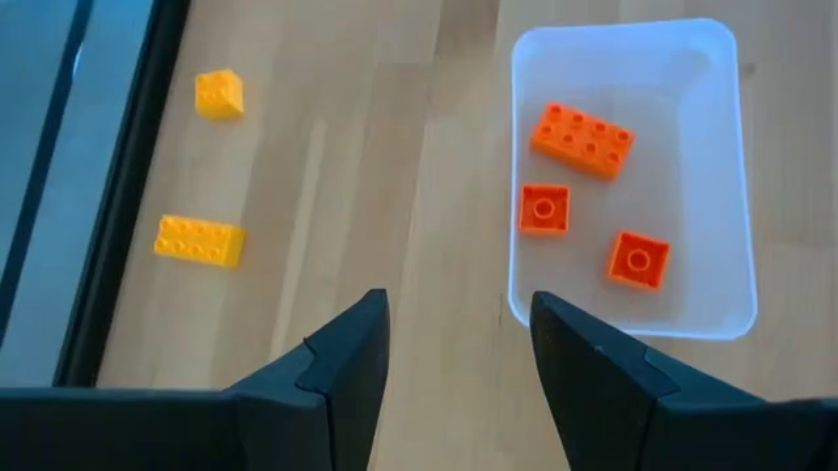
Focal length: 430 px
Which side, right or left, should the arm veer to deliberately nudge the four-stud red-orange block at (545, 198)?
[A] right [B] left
[A] right
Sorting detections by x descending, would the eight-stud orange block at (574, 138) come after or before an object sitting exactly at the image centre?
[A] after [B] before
[B] before
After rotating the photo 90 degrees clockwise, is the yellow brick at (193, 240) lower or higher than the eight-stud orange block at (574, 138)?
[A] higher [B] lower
[A] higher
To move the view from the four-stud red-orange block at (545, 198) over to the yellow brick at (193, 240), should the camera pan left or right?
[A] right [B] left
[B] left
